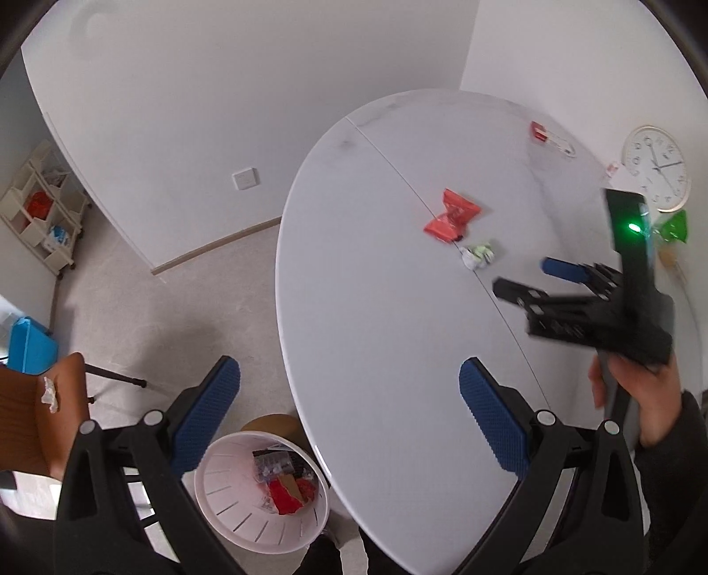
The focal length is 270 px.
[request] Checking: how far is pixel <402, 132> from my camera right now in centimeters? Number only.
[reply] 45
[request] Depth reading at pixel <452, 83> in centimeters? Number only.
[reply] 91
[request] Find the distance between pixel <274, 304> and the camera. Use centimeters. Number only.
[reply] 110
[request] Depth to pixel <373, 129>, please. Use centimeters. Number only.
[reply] 45
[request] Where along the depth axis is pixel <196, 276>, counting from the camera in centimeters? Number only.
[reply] 115
